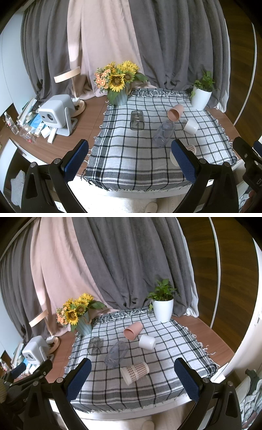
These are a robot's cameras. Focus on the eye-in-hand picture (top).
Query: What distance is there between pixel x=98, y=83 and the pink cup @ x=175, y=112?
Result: around 0.440 meters
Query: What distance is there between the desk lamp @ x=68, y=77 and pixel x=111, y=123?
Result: around 0.348 meters
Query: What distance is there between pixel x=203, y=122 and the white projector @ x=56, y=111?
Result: around 0.774 meters
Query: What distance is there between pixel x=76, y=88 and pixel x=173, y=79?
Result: around 0.740 meters
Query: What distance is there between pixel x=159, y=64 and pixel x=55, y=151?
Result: around 0.791 meters
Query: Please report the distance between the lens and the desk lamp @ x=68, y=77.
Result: around 0.440 meters
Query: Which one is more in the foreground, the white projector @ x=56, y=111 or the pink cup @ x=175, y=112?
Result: the white projector
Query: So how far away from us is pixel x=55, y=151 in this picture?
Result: around 0.371 meters
